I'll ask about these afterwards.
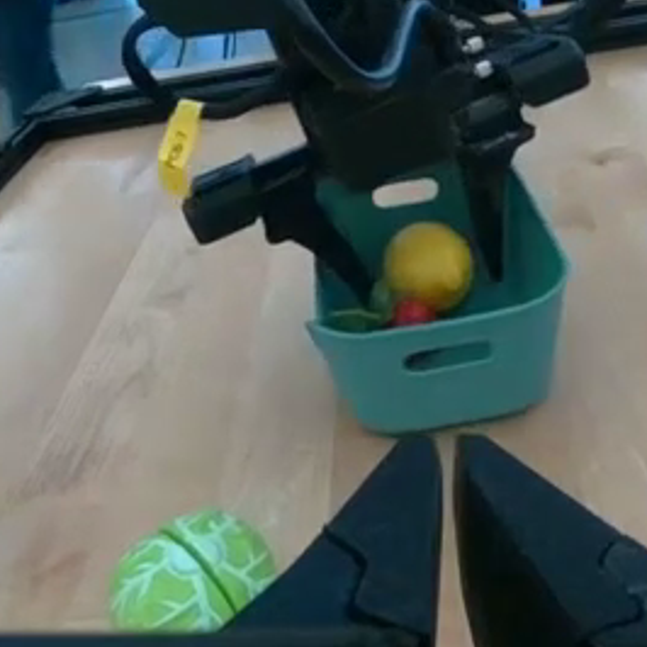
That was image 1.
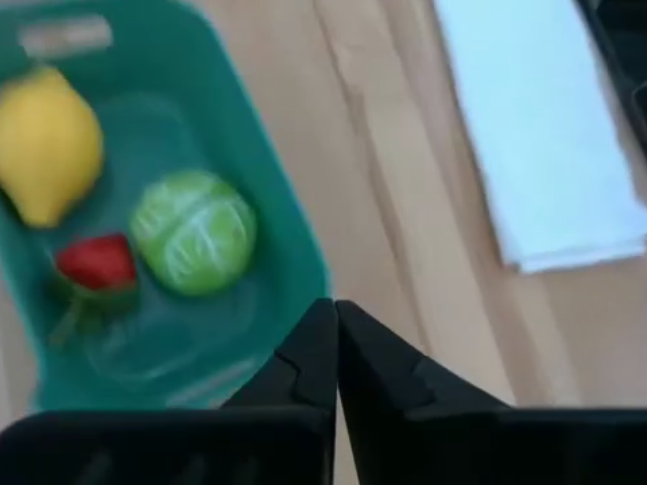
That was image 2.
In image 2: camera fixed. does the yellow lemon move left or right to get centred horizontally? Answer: right
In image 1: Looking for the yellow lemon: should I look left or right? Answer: right
